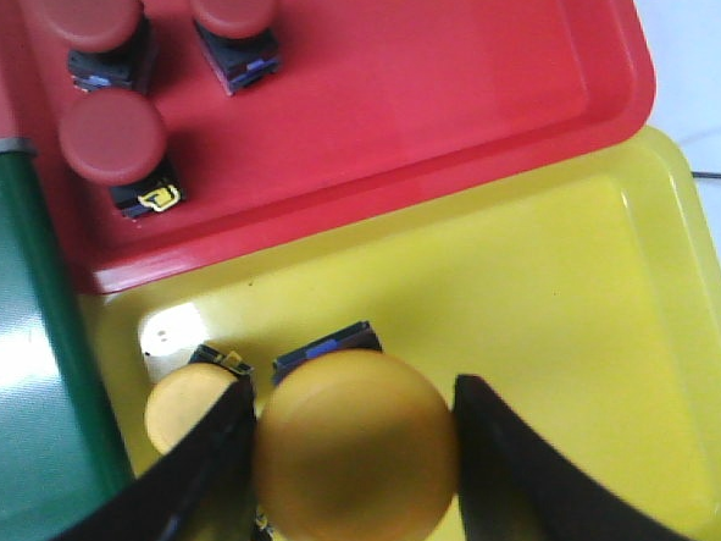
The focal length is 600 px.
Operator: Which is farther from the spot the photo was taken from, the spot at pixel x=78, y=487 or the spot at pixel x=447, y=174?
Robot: spot at pixel x=447, y=174
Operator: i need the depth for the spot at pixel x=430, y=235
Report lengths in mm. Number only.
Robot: 330
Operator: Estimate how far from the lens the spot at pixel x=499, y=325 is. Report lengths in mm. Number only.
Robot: 337
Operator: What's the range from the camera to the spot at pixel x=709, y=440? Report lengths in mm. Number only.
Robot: 353
